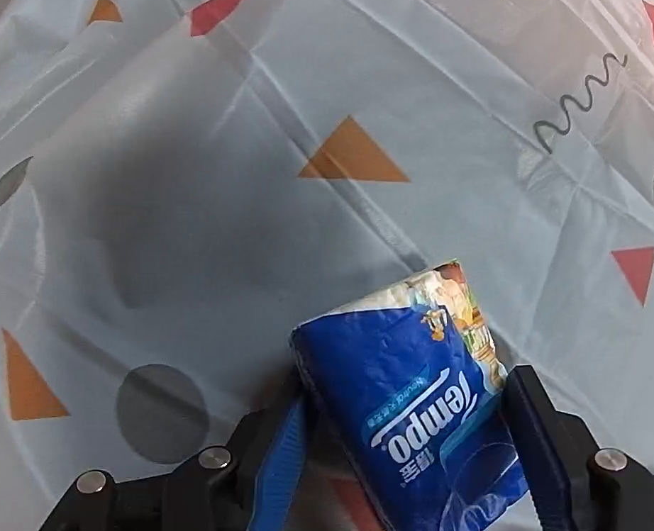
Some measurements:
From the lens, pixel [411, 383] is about 9 centimeters away.
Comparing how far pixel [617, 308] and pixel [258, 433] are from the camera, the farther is pixel [617, 308].
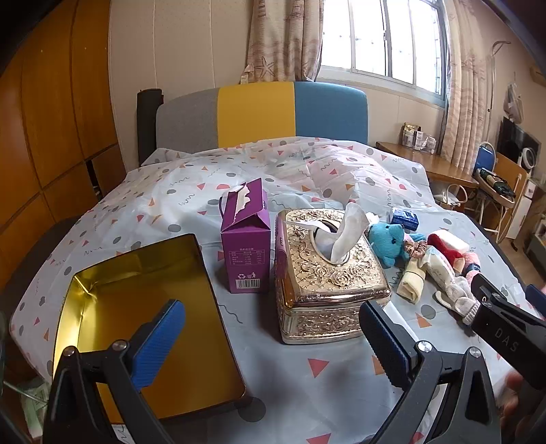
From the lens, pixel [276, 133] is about 90 centimeters away.
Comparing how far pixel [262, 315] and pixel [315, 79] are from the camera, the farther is pixel [315, 79].
